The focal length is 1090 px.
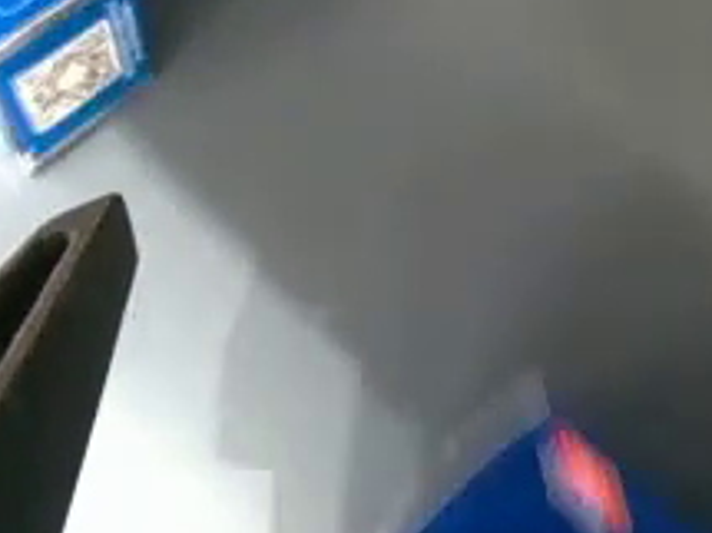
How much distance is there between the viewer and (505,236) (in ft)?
0.846

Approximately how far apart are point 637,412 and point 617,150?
6.5 cm

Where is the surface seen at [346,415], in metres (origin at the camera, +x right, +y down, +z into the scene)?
(-0.001, 0.033, 0.242)

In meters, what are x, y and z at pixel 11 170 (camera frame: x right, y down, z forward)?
(-0.077, -0.022, 0.259)

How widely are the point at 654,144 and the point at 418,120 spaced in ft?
0.191

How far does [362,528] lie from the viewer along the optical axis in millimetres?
234

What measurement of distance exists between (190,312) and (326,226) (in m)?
0.036

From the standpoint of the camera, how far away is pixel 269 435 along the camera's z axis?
24.0 cm

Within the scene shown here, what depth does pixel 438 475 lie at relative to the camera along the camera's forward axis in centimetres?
23.9

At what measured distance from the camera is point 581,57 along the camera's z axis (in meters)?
0.274

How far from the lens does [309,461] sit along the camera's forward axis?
0.782 ft

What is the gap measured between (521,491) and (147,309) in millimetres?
102

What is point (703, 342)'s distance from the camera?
0.822 feet

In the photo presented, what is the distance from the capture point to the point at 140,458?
9.36 inches

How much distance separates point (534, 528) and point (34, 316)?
0.338 feet

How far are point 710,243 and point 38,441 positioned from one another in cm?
19.2

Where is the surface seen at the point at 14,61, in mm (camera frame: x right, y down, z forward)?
(-66, -40, 224)

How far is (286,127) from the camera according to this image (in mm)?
265
